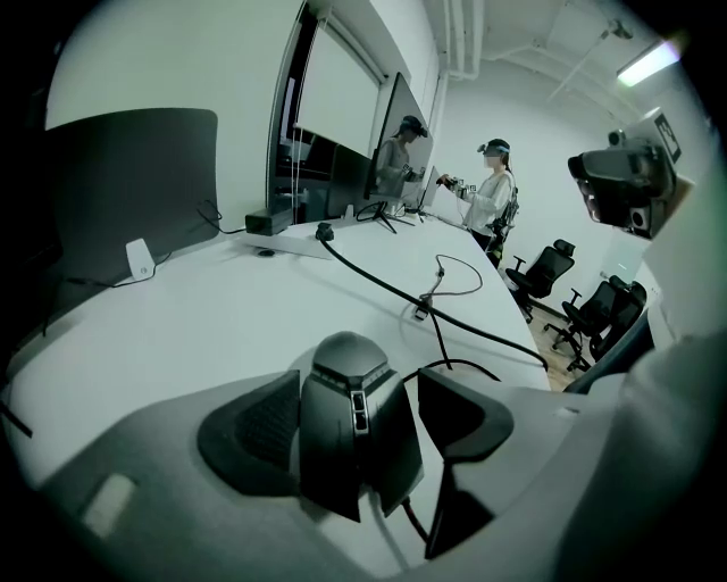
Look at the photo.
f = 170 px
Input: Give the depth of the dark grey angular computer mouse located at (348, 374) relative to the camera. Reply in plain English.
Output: Estimated at 0.095 metres.
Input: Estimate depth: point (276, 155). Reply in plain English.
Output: 0.514 metres from the camera.
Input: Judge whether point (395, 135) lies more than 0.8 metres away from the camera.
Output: no
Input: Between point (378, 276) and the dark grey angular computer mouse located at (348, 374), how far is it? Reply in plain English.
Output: Around 0.210 metres, point to point.
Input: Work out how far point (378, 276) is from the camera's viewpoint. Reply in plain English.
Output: Looks like 0.289 metres.
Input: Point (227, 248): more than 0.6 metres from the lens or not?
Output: no
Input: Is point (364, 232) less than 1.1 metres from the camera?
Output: yes
